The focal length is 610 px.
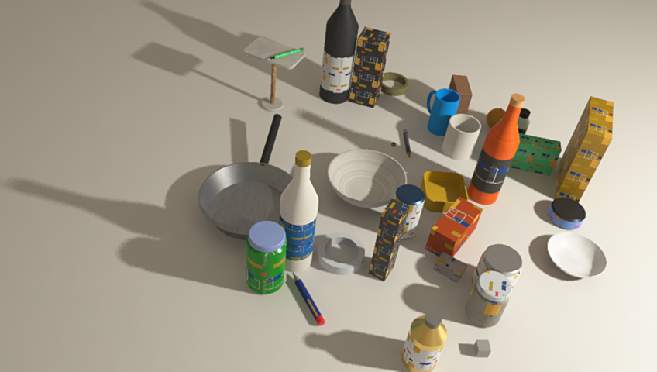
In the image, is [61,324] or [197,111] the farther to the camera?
[197,111]

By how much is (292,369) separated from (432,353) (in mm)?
264

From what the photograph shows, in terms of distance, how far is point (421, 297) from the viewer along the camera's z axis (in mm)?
1308

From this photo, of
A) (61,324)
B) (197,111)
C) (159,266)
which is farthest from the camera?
(197,111)

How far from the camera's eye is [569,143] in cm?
161.5

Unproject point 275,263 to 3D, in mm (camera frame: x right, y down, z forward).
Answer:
(-105, 153, 1210)

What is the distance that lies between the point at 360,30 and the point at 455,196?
2.710 feet

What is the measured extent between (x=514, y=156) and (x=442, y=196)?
248mm

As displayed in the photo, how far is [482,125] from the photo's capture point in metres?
1.781

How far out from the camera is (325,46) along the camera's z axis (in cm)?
168.7

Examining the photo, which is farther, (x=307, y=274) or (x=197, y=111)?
(x=197, y=111)

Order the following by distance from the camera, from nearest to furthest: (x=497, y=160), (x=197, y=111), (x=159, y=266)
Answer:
(x=159, y=266) → (x=497, y=160) → (x=197, y=111)

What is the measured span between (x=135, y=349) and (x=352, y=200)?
0.569m

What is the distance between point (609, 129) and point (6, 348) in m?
1.358

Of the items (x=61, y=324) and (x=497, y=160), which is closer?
(x=61, y=324)

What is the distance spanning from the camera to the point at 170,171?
1.516 metres

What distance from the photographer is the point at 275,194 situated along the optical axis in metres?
1.486

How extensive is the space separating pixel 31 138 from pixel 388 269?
961mm

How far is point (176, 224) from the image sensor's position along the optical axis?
1.393 metres

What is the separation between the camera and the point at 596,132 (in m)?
1.424

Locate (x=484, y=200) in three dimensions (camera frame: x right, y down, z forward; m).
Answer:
(0.388, 0.036, 1.526)

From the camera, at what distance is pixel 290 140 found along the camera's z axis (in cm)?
164.7

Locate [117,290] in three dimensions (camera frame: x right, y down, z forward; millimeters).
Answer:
(-429, 212, 1249)
